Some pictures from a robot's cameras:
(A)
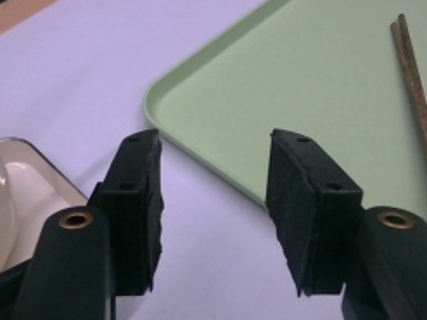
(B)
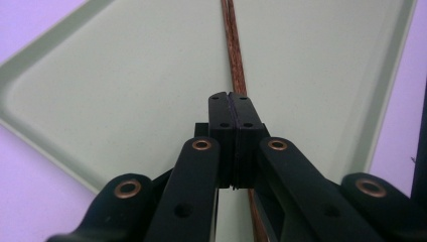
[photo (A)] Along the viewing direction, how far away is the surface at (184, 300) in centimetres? 19.8 cm
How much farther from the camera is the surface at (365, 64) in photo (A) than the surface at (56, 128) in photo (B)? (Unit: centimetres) 14.3 cm
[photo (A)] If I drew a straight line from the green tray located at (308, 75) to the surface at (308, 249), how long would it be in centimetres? 24.0 cm
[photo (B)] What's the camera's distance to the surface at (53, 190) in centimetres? 14.2 cm
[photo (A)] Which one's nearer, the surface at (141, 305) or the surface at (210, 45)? The surface at (141, 305)
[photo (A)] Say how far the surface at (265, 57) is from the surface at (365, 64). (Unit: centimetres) 7.8 cm
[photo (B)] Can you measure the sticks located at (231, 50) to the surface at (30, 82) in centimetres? 17.1 cm
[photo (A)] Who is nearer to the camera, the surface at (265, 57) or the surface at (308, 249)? The surface at (308, 249)
